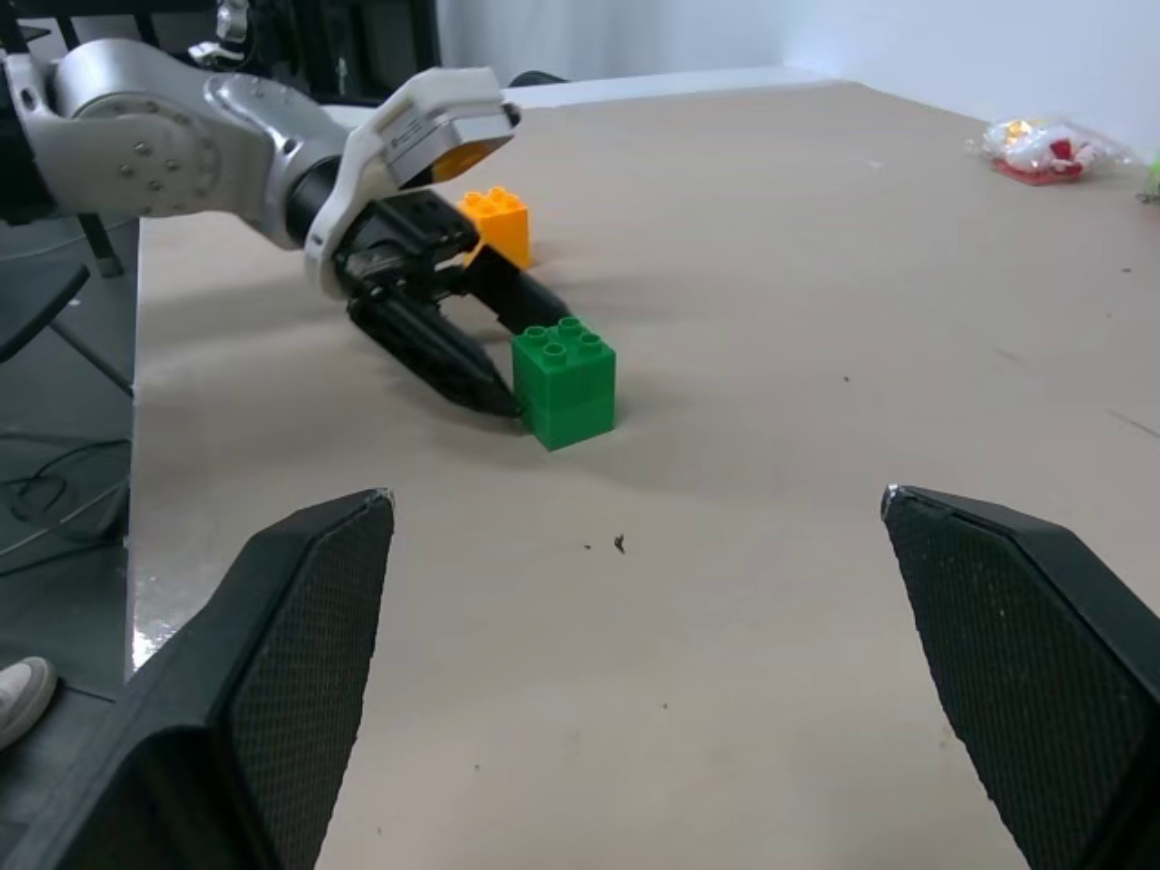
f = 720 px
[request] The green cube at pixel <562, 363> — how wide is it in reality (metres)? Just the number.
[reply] 0.040
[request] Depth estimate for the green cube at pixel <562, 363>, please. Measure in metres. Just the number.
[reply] 0.269
